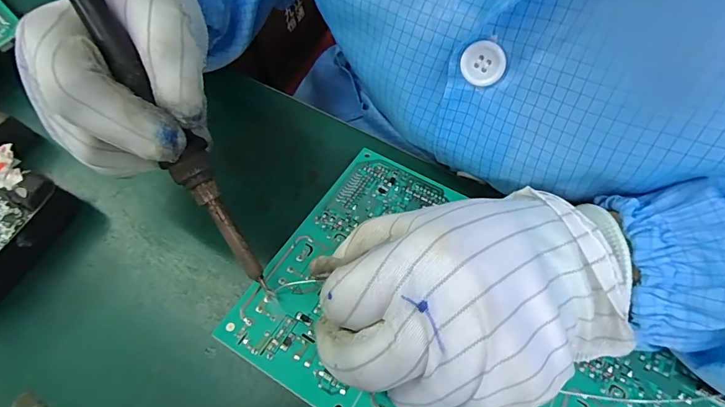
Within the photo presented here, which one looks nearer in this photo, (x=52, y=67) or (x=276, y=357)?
(x=52, y=67)

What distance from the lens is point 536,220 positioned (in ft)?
0.59

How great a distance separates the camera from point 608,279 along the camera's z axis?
17.2 cm

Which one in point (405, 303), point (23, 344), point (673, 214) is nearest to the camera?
point (405, 303)

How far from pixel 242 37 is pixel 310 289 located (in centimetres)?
19.7

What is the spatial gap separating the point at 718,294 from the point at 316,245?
173mm

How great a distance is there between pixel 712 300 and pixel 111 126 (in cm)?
23.7

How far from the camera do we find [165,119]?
17.7 centimetres

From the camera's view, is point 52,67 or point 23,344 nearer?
point 52,67

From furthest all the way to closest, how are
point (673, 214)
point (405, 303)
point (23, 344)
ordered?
point (23, 344), point (673, 214), point (405, 303)

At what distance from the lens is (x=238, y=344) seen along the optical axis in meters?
0.20

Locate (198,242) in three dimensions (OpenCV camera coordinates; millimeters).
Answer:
(-104, 25, 268)

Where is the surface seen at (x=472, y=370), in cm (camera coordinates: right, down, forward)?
(3.9, 5.9, 15.1)

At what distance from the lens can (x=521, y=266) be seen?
163 mm

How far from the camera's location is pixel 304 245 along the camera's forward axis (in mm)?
234

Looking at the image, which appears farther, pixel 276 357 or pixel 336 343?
pixel 276 357

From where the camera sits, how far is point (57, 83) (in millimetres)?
160

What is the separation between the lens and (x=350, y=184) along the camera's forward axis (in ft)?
0.85

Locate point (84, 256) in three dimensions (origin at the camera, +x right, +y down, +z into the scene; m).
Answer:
(-0.179, 0.034, 0.270)

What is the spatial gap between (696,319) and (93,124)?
24.7cm

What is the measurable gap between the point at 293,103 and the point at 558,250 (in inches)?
8.21

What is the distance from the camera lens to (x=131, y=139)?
0.565 feet

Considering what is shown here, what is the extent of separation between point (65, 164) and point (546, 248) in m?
0.31
